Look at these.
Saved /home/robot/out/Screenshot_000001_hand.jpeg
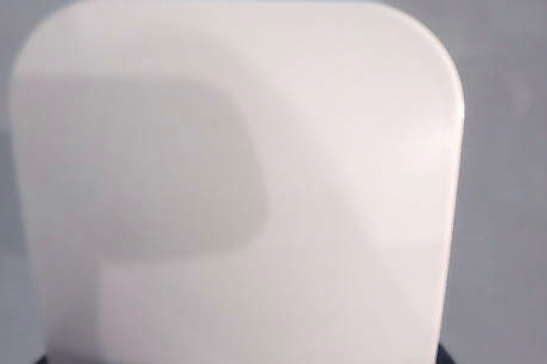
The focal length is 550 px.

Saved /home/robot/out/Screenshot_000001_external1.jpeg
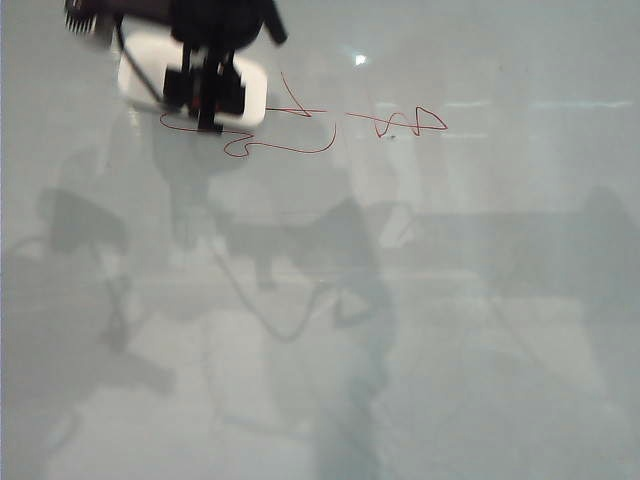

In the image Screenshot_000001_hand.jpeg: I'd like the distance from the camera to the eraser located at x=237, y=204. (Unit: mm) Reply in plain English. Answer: 79 millimeters from the camera.
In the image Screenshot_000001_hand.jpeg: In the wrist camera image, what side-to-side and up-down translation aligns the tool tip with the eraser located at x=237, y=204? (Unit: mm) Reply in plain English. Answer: Shift it 0 millimeters to the left and 33 millimeters up.
